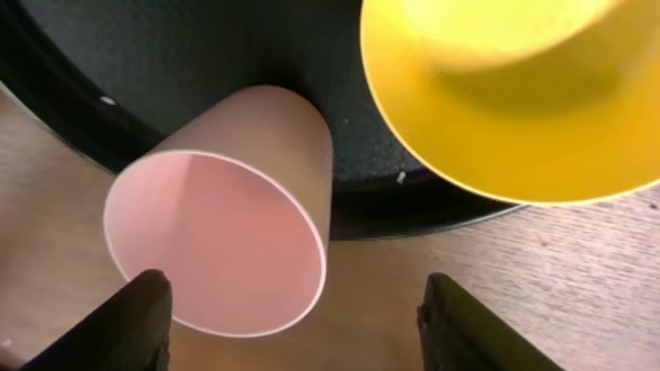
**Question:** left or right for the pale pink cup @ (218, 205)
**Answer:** Left

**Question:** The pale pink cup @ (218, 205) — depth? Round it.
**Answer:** About 9 inches

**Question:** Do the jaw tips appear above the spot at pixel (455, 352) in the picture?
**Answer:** Yes

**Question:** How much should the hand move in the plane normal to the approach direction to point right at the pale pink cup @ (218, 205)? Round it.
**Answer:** Left: 1 inch, then down: 2 inches

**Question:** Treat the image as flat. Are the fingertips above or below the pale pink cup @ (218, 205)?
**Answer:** Below

